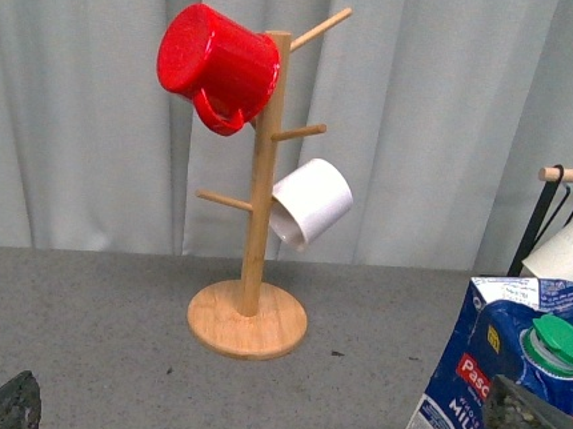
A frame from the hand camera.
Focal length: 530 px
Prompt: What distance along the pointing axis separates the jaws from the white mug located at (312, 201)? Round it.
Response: 39 cm

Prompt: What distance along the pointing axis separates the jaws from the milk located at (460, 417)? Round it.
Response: 16 cm

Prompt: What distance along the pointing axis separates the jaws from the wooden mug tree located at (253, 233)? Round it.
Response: 39 cm

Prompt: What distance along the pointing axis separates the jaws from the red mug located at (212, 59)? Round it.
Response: 32 cm

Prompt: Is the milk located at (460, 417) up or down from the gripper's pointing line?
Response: down

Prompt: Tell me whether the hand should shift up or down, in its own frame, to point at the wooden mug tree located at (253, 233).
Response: down

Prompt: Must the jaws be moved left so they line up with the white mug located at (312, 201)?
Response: no

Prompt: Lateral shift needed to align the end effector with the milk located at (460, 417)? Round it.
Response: right by 14 cm

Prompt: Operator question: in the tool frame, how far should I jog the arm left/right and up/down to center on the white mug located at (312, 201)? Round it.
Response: right by 9 cm, then down by 11 cm

